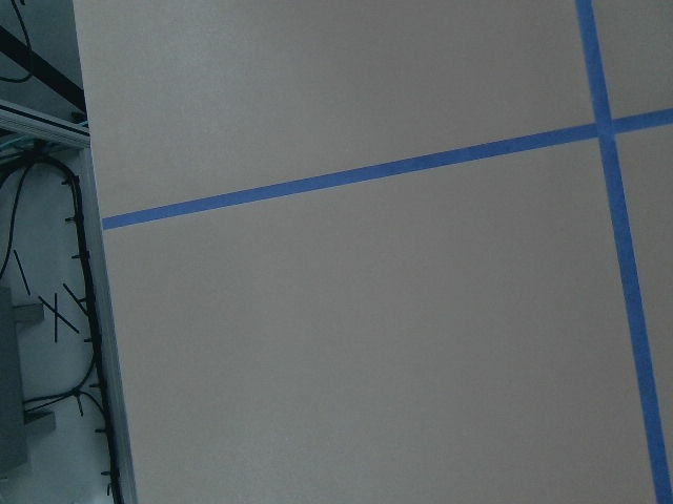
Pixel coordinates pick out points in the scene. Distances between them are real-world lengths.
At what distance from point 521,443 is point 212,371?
241 mm

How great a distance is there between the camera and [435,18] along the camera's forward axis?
35.3 cm

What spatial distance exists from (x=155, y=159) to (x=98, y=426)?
118.1 centimetres

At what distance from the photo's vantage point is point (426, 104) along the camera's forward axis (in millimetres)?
356

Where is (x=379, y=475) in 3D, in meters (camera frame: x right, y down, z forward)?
(0.032, 0.167, 0.368)

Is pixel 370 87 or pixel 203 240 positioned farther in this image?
pixel 203 240

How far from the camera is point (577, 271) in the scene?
0.331 metres

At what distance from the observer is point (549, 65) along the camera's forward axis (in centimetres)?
33.4

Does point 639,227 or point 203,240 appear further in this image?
point 203,240

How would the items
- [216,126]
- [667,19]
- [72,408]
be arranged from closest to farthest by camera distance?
[667,19] → [216,126] → [72,408]

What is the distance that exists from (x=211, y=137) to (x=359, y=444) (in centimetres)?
27.0

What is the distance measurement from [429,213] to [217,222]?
171 mm

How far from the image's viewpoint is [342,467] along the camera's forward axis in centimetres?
37.5

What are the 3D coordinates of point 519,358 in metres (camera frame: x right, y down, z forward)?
(0.128, 0.073, 0.341)

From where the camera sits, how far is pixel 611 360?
0.327m

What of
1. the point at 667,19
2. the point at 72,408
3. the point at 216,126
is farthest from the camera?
the point at 72,408

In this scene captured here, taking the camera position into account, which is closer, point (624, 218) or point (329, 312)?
point (624, 218)

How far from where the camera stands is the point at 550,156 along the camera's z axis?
33.5cm

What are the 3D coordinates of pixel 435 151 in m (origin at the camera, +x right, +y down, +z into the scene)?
(0.072, -0.074, 0.354)

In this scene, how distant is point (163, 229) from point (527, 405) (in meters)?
0.314

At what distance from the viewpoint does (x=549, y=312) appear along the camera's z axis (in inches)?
13.24

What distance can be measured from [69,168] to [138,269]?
110.3 cm

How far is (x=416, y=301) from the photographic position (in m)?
0.359
